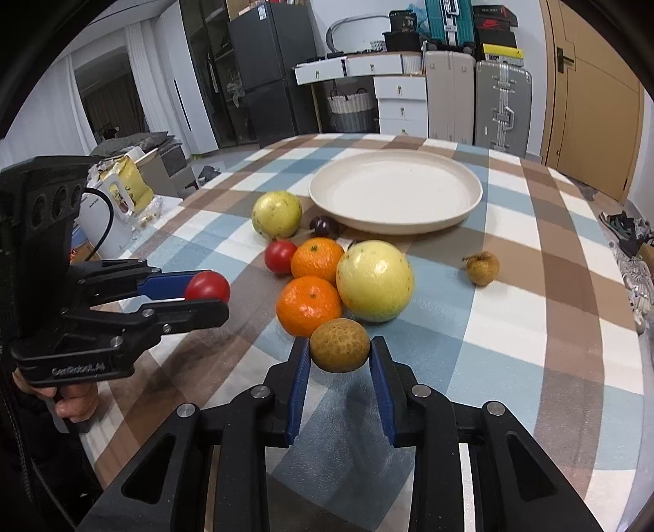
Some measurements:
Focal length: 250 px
(1) What's the range from the camera to pixel (189,408)?
Options: 66mm | 24mm | 39mm
Solution: 66mm
(2) Which of these is closer to the viewer: pixel (309,407) or pixel (175,233)?
Options: pixel (175,233) | pixel (309,407)
Solution: pixel (309,407)
(3) Compute the depth of pixel (516,341) in camera coordinates.
Options: 138mm | 260mm
Solution: 138mm
(4) depth of pixel (227,122)
Options: 1265mm | 3567mm | 2124mm
Solution: 2124mm
(5) Is pixel (181,177) nearer the camera than pixel (512,402), or is it the reverse?
Options: pixel (181,177) | pixel (512,402)
Solution: pixel (512,402)
